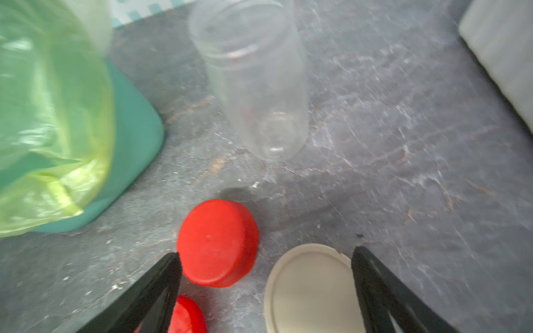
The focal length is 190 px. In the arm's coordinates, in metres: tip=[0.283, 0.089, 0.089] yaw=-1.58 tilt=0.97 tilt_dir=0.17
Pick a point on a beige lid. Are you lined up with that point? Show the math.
Beige lid: pixel (311, 288)
Where the gripper would land if it went straight down: (284, 267)
Gap right in the picture: about 0.021 m
Gap up in the picture: about -0.014 m
Picture right, in the arm's axes = (cos(yaw), sin(yaw)) = (cos(-1.58), sin(-1.58)) = (-0.009, -1.000)
Picture up, in the arm's axes = (-sin(yaw), cos(yaw)) = (1.000, -0.009)
Move = gap right * picture right + gap up * picture up = 0.021 * (-0.009, -1.000) + (-0.014) * (1.000, -0.009) = (-0.014, -0.021) m
Target = tip + move = (0.283, 0.089) + (-0.014, -0.021) = (0.269, 0.068) m
Distance to move = sqrt((-0.014)^2 + (-0.021)^2) = 0.025 m
Lined up (within 0.02 m)? 0.025 >= 0.02, so no
